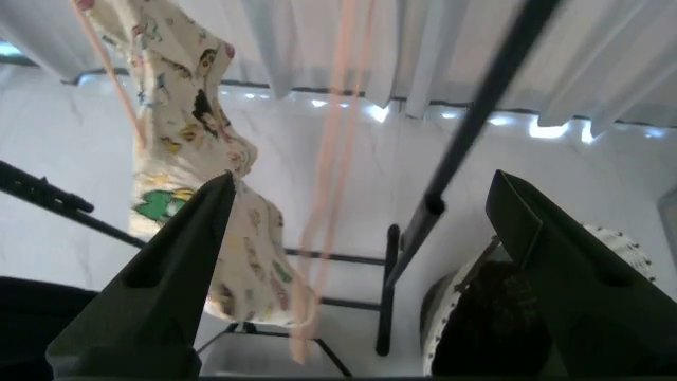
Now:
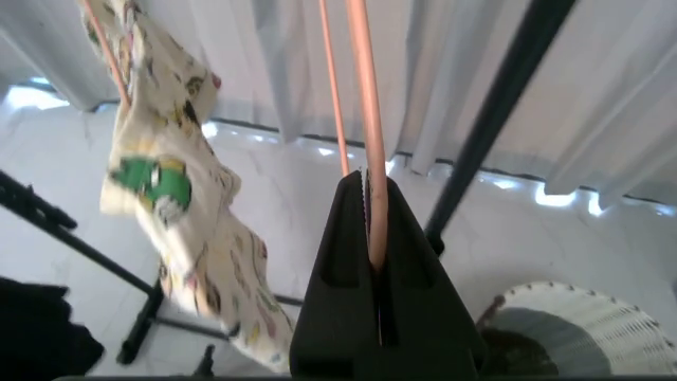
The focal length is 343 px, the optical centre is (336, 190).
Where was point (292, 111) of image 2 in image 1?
[281, 65]
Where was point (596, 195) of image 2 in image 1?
[588, 123]
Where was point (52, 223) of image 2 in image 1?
[70, 209]
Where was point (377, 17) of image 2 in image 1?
out of view
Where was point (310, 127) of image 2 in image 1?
[300, 79]
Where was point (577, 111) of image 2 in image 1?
[571, 41]
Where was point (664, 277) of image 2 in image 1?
[650, 197]
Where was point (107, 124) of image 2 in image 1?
[93, 97]
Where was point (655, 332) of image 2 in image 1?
[635, 253]
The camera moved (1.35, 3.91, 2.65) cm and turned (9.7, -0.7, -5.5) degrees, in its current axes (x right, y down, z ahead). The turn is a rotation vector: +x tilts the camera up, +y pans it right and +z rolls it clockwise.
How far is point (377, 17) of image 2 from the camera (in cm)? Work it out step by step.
Match in image 1: out of view, so can't triangulate
Depth ≈ 97.0 cm
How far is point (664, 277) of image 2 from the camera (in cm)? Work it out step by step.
Match in image 1: (650, 197)
Lens distortion: too large to triangulate
Depth ≈ 110.8 cm
